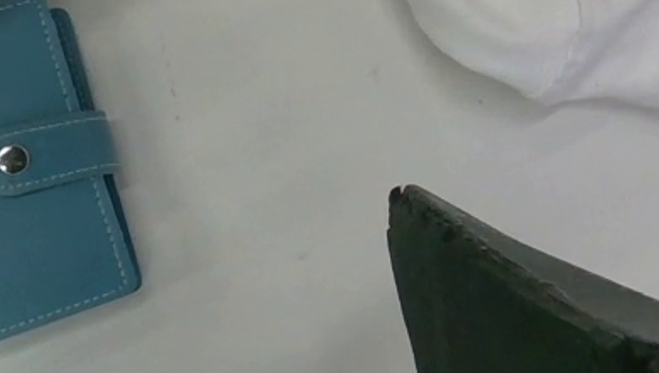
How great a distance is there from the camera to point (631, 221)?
1.074 ft

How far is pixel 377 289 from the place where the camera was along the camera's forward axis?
28.8cm

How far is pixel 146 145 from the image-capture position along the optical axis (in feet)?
0.843

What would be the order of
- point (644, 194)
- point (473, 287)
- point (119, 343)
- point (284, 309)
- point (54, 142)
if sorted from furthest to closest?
point (644, 194)
point (284, 309)
point (119, 343)
point (54, 142)
point (473, 287)

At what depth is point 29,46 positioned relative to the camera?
22.1 centimetres

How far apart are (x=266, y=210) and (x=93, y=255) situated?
0.070m

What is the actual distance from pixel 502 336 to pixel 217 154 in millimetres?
178

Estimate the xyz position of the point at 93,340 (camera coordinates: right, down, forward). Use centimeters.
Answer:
(-8.2, 5.4, 25.1)

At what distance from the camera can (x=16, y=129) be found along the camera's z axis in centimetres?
21.5

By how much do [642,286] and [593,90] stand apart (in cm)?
8.5

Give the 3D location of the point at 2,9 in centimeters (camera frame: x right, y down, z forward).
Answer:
(-10.5, -5.7, 21.7)

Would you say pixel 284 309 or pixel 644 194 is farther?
pixel 644 194

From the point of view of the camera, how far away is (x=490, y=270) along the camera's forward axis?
0.348 feet

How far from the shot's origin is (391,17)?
29.0 centimetres

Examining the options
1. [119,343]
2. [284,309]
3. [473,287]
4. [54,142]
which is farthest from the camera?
[284,309]

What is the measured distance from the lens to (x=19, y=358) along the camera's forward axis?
242 mm

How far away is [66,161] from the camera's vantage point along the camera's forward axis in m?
0.223

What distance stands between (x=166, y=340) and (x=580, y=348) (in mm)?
198

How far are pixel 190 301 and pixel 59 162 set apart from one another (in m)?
0.072

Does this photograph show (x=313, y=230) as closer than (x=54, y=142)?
No

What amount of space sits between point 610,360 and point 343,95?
0.694ft

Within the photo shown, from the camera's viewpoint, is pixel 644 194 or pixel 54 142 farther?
pixel 644 194

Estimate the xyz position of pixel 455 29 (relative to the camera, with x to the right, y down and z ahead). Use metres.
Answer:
(0.042, -0.055, 0.261)
